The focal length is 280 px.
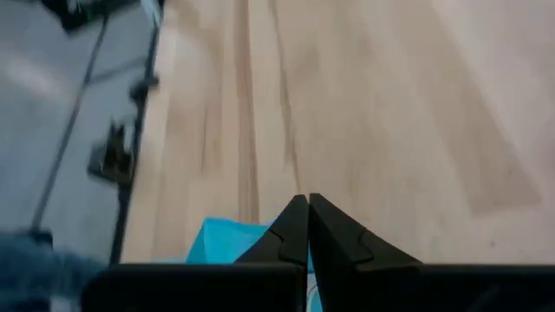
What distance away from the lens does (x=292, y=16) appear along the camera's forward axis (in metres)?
0.406

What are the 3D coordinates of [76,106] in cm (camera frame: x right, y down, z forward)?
(-150.9, -39.0, 208.0)

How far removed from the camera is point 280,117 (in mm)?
337

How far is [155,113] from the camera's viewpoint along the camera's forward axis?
426 mm

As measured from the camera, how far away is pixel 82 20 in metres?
0.642

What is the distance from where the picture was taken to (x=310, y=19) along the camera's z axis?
0.390m

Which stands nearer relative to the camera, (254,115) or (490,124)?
(490,124)

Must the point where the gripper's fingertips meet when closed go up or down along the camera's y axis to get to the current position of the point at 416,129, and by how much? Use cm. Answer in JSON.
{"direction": "up", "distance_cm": 4.6}

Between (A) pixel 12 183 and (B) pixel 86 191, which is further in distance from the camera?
(A) pixel 12 183

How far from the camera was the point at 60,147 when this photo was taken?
1.915 meters

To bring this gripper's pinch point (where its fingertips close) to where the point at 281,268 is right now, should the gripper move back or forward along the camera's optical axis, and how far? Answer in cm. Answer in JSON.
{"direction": "back", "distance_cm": 7.4}

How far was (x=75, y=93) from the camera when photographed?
218.7 cm

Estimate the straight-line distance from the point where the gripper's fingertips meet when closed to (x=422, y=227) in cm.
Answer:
17.3

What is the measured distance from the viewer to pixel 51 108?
2224 millimetres

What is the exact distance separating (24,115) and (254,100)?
9.476ft

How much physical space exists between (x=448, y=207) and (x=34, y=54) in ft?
12.390

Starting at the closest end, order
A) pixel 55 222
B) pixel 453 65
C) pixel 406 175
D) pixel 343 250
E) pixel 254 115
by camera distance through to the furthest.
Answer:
pixel 343 250, pixel 406 175, pixel 453 65, pixel 254 115, pixel 55 222

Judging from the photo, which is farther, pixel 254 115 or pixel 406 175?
pixel 254 115

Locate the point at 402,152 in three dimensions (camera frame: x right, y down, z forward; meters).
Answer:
(0.119, -0.006, 0.268)

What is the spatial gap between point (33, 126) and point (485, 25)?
2890 millimetres

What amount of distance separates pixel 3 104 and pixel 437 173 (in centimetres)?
356.6

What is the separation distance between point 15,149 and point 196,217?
2.679 m

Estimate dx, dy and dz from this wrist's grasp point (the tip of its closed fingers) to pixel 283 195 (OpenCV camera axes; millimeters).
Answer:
(-6, 20, 185)

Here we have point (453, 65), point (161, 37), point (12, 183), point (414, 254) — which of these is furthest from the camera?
point (12, 183)

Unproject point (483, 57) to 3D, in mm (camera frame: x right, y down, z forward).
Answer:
(205, -101, 277)

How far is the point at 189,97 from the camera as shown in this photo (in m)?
0.413

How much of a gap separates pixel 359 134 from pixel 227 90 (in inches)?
7.70
